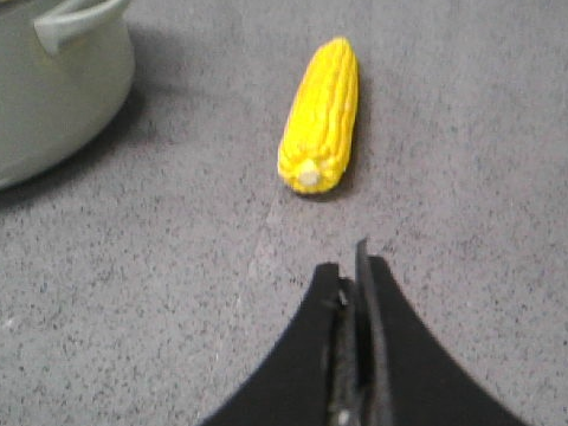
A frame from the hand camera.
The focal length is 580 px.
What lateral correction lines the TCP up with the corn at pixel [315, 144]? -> Left 0.022 m.
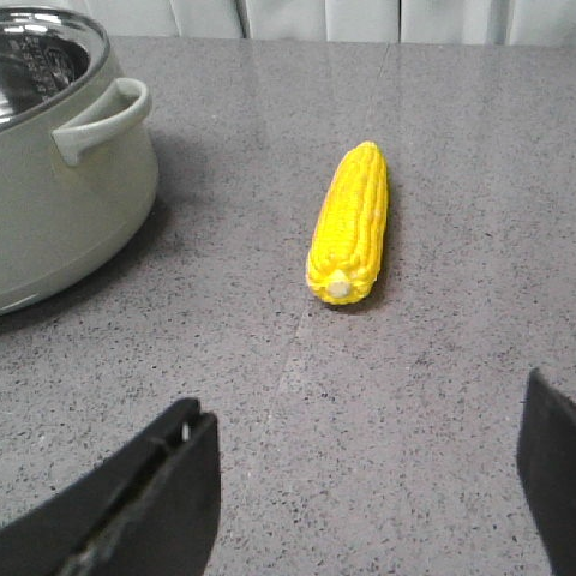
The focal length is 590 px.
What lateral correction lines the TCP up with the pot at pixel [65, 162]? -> Left 0.180 m.
